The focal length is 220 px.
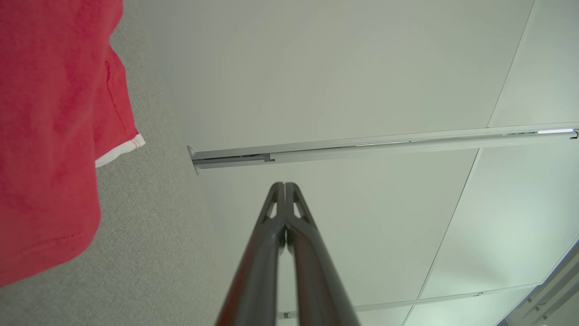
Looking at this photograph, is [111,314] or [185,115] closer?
[111,314]

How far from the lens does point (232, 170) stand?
2.535 feet

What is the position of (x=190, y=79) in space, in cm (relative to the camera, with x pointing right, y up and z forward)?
(-27.3, 26.2, 60.8)

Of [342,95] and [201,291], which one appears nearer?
[201,291]

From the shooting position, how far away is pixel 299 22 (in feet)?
1.81

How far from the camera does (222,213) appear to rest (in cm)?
86.6

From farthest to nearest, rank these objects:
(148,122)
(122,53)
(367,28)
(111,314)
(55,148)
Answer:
(367,28) → (148,122) → (122,53) → (111,314) → (55,148)

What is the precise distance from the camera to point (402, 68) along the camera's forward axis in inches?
24.81

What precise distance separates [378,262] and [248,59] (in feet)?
3.41

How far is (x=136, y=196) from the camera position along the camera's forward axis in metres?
0.22

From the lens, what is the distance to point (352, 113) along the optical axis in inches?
27.27

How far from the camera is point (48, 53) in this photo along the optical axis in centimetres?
10.8

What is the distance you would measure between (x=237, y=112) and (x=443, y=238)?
107.0 cm

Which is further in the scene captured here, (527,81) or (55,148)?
(527,81)

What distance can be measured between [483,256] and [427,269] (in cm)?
30.0

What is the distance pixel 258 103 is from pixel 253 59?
11.9 cm

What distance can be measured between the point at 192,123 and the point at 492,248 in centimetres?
150.4

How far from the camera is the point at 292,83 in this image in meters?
0.63

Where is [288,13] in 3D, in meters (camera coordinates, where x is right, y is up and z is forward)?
(-0.003, 0.398, 0.541)

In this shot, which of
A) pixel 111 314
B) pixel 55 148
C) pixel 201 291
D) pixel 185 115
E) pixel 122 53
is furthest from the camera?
pixel 185 115

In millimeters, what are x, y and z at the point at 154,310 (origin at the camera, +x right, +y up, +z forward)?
(-143, -145, 231)

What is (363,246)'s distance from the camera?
101.7 centimetres

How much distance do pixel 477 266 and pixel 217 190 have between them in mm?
1384
